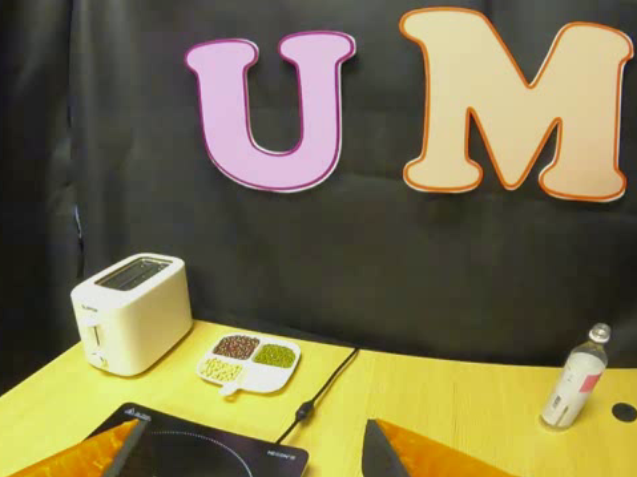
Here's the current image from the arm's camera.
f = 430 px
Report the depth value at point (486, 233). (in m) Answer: About 0.617 m
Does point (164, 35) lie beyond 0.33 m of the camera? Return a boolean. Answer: True
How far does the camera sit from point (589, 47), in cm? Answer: About 47.5 cm
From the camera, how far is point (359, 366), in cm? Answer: About 69.3 cm
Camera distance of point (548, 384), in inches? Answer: About 24.1 in
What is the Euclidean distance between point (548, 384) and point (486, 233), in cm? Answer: About 31.9 cm
